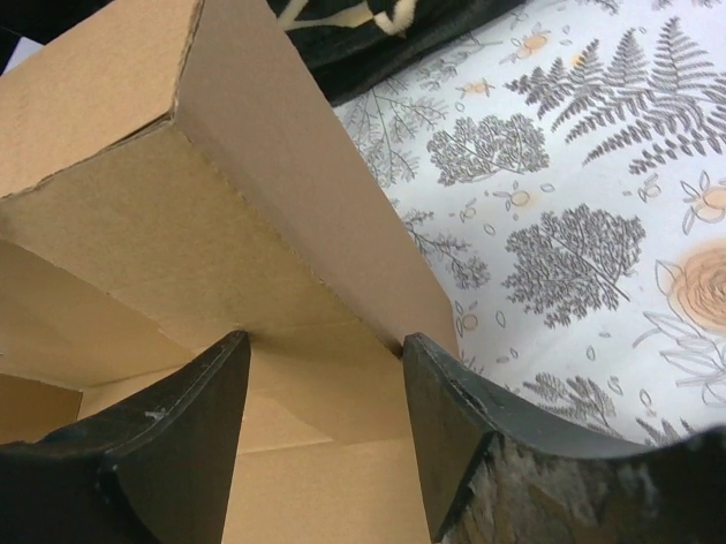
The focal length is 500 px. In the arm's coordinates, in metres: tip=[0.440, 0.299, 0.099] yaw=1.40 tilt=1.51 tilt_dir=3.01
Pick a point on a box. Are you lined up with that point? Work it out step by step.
Box: pixel (141, 210)
Where the gripper would land if lowered straight down: (324, 343)
Offset right in the image: about -0.005 m
Offset up in the image: about -0.003 m
Image right, in the arm's axes = (cos(yaw), sin(yaw)) = (cos(1.40), sin(1.40)) = (0.170, 0.985)
Image up, in the arm's axes = (-sin(yaw), cos(yaw)) = (-0.985, 0.170)
Move = offset right * image right + offset up * image up = -0.005 * (0.170, 0.985) + (-0.003) * (-0.985, 0.170) = (0.002, -0.005) m
Target = tip + move = (0.440, 0.299) + (0.002, -0.005) = (0.442, 0.294) m
Length of the move = sqrt(0.002^2 + (-0.005)^2) = 0.005 m
Lined up (within 0.02 m)? 0.005 < 0.02, so yes
